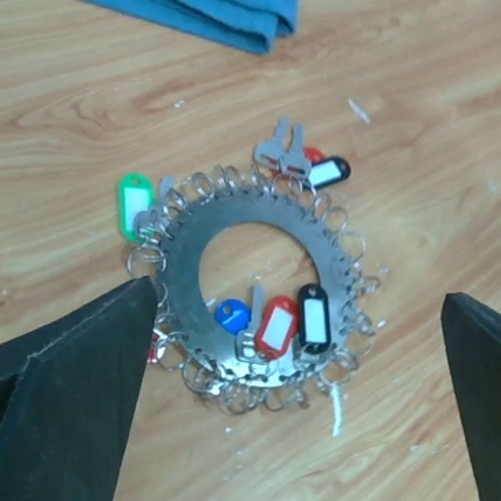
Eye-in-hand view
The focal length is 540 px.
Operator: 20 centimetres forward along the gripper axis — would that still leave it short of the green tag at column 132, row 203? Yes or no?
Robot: no
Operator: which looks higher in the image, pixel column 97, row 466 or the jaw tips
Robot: The jaw tips are higher in the image.
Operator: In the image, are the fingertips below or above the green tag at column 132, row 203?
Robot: The fingertips appear below the green tag at column 132, row 203 in the image.
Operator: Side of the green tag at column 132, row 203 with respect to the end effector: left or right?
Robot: It's left for the green tag at column 132, row 203.
